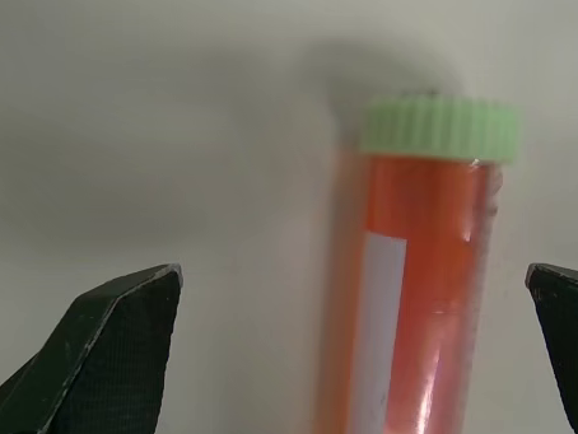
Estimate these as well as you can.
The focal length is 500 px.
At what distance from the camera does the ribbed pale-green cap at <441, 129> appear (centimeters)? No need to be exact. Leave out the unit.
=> 11
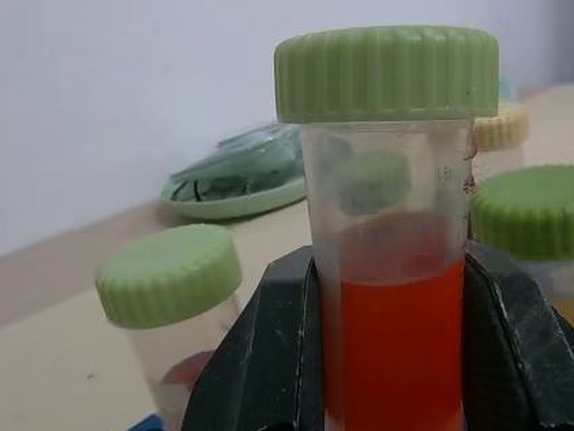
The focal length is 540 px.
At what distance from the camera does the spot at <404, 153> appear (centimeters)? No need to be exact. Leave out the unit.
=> 7
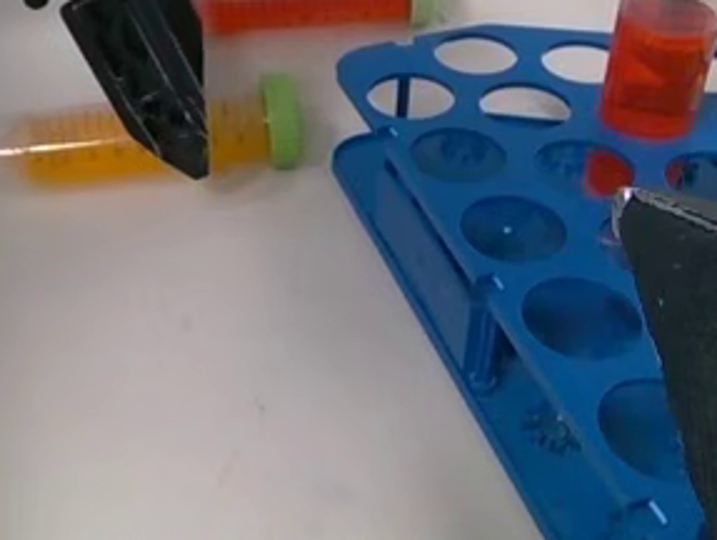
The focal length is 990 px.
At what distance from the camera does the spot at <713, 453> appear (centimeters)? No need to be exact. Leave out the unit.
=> 9
